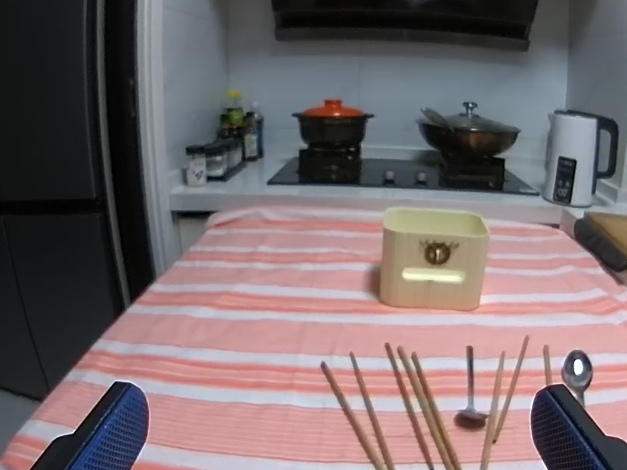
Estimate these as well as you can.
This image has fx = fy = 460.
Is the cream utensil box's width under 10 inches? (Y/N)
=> Y
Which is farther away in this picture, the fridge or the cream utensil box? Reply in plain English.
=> The fridge is further.
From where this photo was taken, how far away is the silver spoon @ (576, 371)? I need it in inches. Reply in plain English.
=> It's 20.3 inches away.
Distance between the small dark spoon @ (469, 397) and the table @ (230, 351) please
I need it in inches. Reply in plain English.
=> About 12.3 inches, straight-line.
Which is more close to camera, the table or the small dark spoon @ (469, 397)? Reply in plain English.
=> That would be the small dark spoon.
